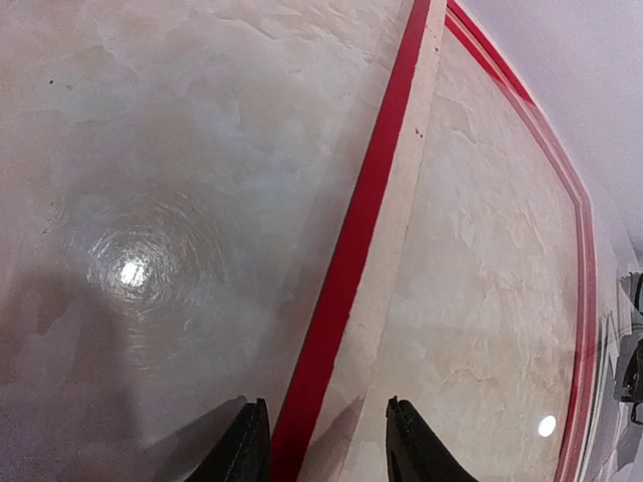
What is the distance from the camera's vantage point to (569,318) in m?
0.284

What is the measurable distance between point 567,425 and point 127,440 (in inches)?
14.58

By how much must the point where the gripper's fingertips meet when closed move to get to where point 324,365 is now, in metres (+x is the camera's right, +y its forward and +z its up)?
(-0.001, 0.008, 0.014)

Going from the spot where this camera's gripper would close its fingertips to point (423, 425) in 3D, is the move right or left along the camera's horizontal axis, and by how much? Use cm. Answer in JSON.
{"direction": "right", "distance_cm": 2.3}

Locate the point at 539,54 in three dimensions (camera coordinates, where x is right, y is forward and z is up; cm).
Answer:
(25.9, 32.9, 22.4)

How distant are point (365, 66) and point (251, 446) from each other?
0.562ft

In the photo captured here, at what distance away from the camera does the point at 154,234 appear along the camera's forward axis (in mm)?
96

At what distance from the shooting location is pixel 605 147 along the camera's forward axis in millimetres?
392

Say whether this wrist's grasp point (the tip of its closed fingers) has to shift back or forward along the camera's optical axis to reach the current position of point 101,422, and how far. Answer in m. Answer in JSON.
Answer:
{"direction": "back", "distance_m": 0.019}

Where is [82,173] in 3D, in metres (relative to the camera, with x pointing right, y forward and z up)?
(-0.070, 0.086, 0.020)

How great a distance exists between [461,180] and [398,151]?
2.99 inches

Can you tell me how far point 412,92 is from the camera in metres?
0.161

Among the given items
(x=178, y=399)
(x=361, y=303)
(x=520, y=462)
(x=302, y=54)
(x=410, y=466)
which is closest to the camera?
(x=410, y=466)

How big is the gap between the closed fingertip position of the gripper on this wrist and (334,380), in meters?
0.011

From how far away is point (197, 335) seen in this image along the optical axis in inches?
3.85

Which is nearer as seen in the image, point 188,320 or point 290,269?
point 188,320

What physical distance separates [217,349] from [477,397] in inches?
5.83

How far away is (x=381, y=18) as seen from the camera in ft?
0.616

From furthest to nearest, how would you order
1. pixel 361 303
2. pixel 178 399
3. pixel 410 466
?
1. pixel 361 303
2. pixel 178 399
3. pixel 410 466

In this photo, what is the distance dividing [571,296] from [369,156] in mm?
294

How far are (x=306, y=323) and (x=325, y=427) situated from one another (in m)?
0.036

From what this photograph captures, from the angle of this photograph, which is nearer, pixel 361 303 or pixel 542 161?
pixel 361 303

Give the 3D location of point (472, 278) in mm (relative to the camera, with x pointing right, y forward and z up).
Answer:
(84, 185, -21)

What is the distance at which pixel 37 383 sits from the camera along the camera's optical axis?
68 millimetres

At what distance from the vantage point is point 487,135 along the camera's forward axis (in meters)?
0.235

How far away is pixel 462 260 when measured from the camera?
0.181m
